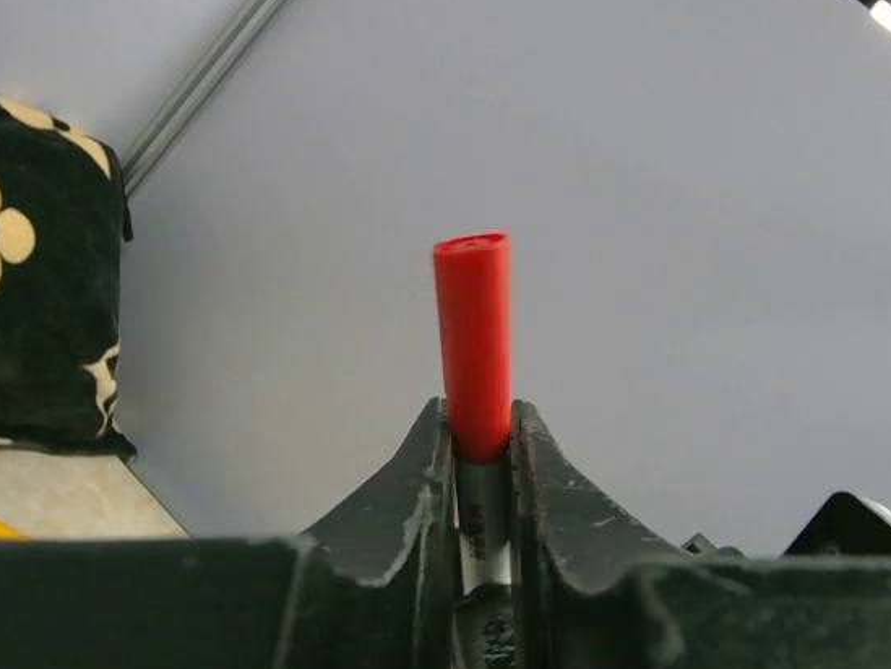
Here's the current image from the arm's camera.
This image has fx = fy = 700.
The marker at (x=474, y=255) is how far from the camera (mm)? Close to 110 mm.
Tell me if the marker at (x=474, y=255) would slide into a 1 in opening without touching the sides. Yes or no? Yes.
